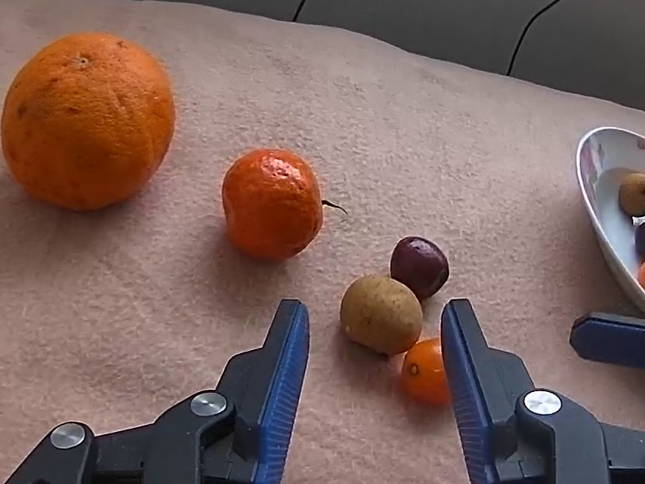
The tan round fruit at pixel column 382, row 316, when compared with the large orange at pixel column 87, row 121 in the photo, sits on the right.
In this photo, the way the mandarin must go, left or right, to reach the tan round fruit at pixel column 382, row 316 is right.
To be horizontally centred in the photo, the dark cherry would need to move left.
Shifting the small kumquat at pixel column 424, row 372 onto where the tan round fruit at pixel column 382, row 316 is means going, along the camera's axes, 0.014 m left, 0.019 m up and 0.004 m forward.
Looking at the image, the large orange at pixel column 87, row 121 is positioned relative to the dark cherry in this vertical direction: up.
